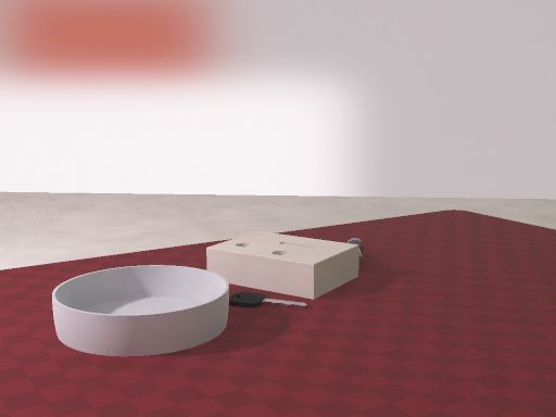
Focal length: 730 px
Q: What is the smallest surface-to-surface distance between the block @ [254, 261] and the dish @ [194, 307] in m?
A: 0.049 meters
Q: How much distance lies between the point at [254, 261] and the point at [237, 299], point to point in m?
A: 0.042 meters
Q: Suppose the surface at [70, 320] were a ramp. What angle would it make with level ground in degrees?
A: 89 degrees
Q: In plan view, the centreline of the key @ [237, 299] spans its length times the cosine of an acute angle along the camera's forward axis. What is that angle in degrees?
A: 69 degrees
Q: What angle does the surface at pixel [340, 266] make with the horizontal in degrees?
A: 90 degrees
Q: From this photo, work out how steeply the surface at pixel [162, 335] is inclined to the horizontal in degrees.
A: 87 degrees
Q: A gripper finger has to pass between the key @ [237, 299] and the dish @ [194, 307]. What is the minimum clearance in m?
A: 0.012 meters
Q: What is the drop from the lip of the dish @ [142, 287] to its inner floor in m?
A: 0.022 meters
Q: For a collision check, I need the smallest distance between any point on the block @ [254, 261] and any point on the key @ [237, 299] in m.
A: 0.017 meters
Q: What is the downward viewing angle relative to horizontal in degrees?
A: 10 degrees
